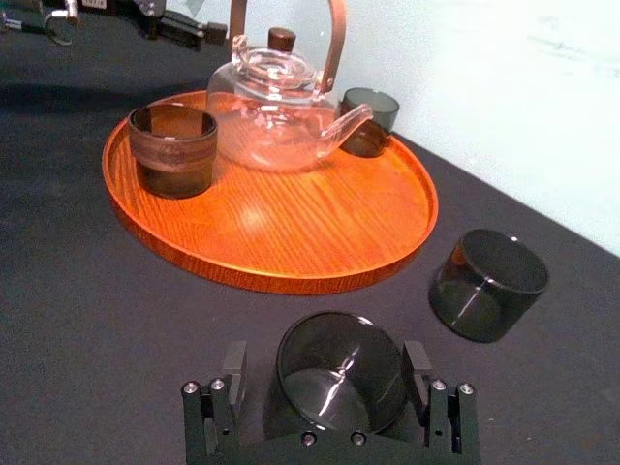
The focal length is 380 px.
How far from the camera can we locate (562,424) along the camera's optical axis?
246mm

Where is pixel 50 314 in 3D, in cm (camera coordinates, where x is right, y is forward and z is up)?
(-16.1, 23.4, -4.7)

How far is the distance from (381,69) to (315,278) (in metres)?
0.395

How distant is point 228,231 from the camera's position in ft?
1.034

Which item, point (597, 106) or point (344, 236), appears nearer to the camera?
point (344, 236)

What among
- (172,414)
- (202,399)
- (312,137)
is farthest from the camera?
(312,137)

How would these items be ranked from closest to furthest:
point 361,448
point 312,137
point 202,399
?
point 361,448 < point 202,399 < point 312,137

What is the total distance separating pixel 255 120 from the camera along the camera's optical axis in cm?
36.0

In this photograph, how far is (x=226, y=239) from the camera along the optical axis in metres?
0.307

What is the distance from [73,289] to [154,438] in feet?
0.385

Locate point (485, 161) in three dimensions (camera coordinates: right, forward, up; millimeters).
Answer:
(223, 486, 99)

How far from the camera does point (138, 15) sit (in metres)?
0.328

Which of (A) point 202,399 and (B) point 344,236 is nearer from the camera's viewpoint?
(A) point 202,399

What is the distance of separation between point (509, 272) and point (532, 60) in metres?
0.261

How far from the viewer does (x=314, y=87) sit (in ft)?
1.186

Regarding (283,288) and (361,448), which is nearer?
(361,448)

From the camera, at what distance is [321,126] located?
37.5 cm

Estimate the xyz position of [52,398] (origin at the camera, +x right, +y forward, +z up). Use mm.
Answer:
(-136, 199, -84)

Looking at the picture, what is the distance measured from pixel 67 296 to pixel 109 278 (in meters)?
0.027

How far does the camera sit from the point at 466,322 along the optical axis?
27.6 cm

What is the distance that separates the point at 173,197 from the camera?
0.327m

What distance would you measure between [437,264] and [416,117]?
27.2 centimetres

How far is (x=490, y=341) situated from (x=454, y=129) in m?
0.314
